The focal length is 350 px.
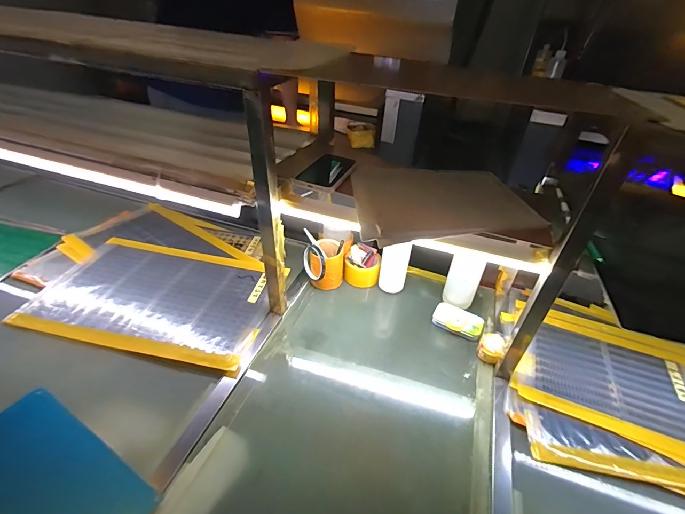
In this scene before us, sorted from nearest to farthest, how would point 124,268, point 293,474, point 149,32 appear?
point 293,474, point 149,32, point 124,268

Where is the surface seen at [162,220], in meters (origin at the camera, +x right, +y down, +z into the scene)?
(-0.527, -0.107, 1.047)

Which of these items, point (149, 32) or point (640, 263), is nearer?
point (149, 32)

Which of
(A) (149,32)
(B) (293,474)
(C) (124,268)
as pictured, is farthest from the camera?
(C) (124,268)

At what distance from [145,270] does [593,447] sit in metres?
1.028

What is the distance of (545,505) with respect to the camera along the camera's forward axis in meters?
0.704

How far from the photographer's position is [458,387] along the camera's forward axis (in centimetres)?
68.9

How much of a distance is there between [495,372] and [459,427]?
0.526 feet

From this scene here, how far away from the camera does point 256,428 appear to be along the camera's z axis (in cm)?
60.1

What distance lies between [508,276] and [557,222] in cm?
28.7

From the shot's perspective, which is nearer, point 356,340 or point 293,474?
point 293,474

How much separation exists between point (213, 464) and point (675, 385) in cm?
94.0

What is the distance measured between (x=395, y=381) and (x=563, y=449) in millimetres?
317

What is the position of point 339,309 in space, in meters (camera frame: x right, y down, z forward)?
(-0.006, 0.134, 0.872)

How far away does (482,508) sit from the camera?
1.682 feet

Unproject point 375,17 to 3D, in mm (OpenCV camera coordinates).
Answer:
(176, -1243, 1819)

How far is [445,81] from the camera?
6.974 feet

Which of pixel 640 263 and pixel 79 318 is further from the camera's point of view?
pixel 640 263

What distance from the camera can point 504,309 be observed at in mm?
902

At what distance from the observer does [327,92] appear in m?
0.770

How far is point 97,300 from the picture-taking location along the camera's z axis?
784mm

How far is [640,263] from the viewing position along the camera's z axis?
93.4 cm

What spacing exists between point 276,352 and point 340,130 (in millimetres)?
1324
